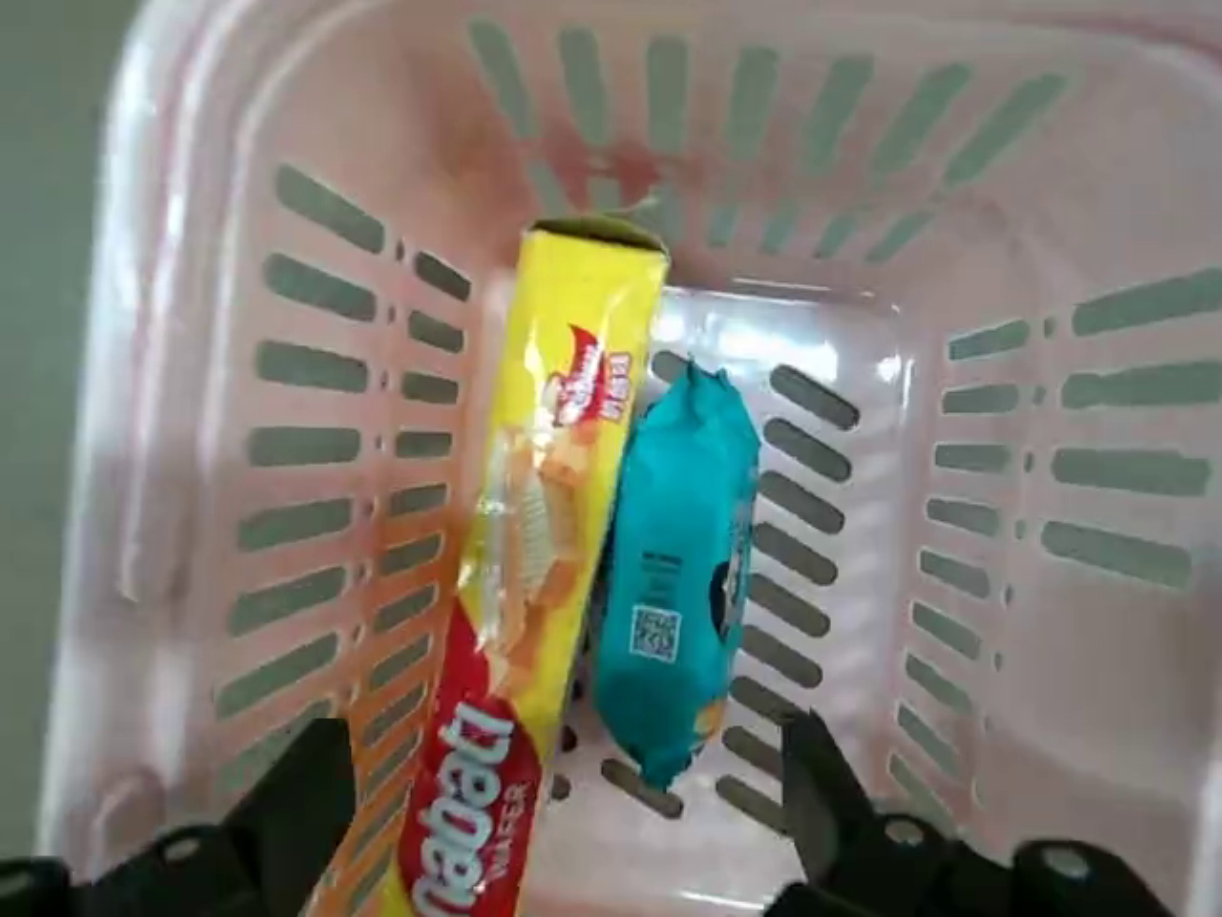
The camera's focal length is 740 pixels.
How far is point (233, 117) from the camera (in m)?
0.120
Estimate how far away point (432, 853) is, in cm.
17.2
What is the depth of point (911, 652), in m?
0.233
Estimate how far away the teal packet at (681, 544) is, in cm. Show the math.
Physical span ≈ 12.1 cm
Endpoints: (650, 785), (704, 374)
Span in pixels = √((704 − 650)² + (785 − 374)²) = 415 px
Distance from the camera = focal length × physical span / span in pixels = 740 × 12.1 / 415 = 21.6 cm
